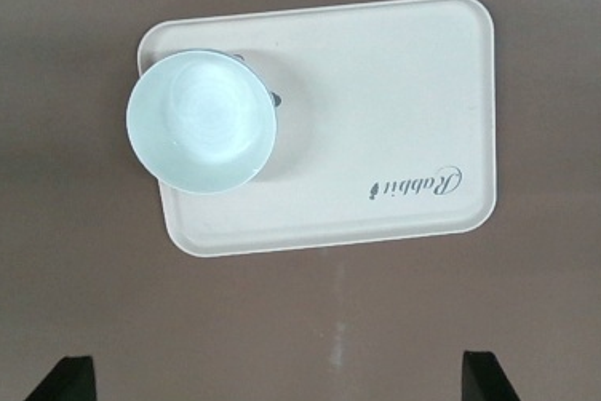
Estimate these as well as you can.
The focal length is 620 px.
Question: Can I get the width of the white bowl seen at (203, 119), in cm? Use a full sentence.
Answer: The estimated width of the white bowl seen at (203, 119) is 12.1 cm.

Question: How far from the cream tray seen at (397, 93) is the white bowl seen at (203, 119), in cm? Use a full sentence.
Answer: Measured in 3D, the distance from the white bowl seen at (203, 119) to the cream tray seen at (397, 93) is 17.1 cm.

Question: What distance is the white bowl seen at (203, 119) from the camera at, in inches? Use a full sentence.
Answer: The estimated depth of the white bowl seen at (203, 119) from the camera is 21.1 in.

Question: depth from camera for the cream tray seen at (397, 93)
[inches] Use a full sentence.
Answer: From the lens, the cream tray seen at (397, 93) is about 21.8 in away.

